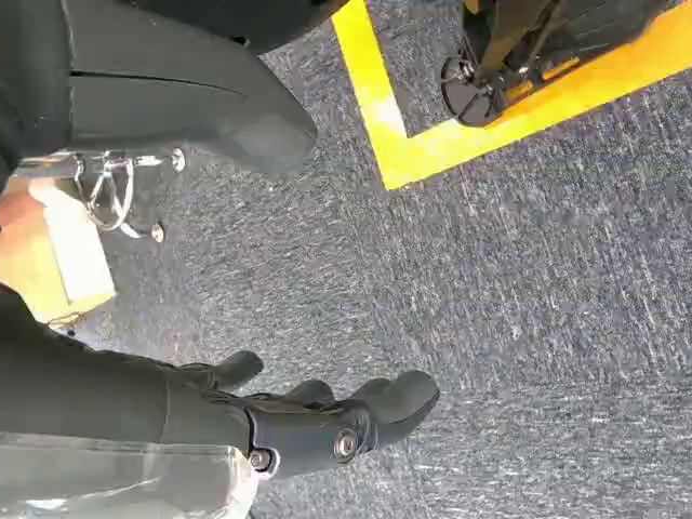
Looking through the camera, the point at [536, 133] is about 57cm away.
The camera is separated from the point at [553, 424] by 63cm.
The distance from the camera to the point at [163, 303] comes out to 112cm.
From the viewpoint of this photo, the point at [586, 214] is 56cm away.
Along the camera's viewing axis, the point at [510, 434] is 67cm out.
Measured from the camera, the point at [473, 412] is 70cm away.
